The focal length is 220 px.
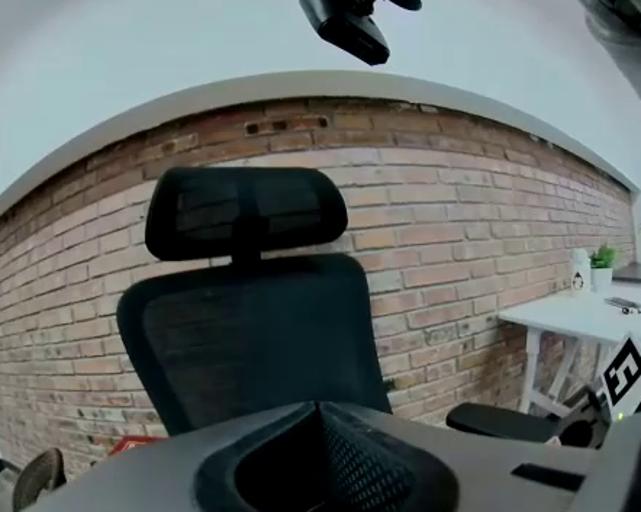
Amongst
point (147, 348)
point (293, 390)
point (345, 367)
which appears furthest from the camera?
point (345, 367)

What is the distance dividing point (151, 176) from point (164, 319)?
49.5 cm

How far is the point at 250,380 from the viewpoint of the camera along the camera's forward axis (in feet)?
1.188

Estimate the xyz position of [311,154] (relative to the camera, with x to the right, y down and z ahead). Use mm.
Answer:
(-26, -295, 618)

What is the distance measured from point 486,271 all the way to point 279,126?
82.7 centimetres

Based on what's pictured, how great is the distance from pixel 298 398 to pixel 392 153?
725 millimetres

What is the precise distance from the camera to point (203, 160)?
58.4cm

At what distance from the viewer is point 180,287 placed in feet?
1.247

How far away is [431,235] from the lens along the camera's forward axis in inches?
25.89

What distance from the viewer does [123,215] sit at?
576 millimetres

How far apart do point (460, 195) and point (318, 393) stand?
75.6cm

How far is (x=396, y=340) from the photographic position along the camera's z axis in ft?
1.986

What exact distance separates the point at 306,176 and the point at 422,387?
710 millimetres

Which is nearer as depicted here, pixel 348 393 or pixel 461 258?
pixel 348 393

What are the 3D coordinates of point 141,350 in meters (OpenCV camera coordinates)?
(-0.325, 0.158, 0.298)

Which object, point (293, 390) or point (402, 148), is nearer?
point (293, 390)

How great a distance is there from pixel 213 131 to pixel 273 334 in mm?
616

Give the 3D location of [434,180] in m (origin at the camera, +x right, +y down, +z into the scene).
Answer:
(0.372, -0.258, 0.677)

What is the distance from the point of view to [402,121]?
67.7 centimetres

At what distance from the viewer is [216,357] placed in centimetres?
35.5

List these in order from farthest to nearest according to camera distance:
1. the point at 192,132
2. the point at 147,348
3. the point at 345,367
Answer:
1. the point at 192,132
2. the point at 345,367
3. the point at 147,348

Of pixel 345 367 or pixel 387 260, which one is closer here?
pixel 345 367

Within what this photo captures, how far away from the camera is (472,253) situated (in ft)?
2.190
